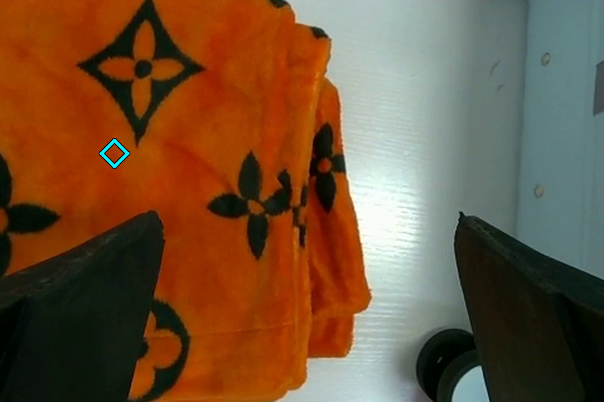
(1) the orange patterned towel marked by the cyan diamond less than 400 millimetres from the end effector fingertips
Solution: yes
